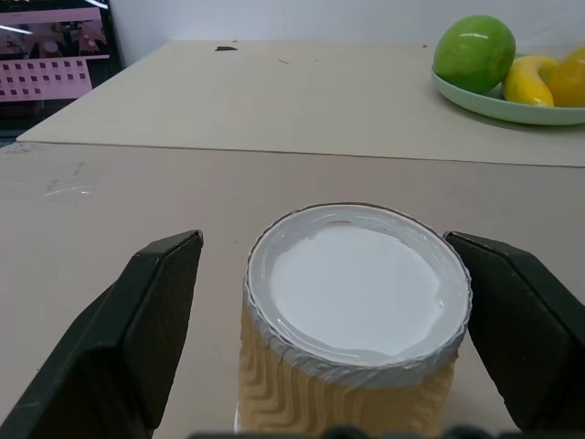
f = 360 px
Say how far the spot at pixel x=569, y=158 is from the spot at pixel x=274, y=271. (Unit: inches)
12.2 in
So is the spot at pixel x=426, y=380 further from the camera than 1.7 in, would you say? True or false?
true
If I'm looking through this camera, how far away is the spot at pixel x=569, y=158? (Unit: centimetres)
28.9 cm
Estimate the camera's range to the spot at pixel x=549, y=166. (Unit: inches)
11.0 in
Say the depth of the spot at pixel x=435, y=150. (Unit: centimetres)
30.3 cm
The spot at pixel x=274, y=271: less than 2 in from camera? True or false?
false
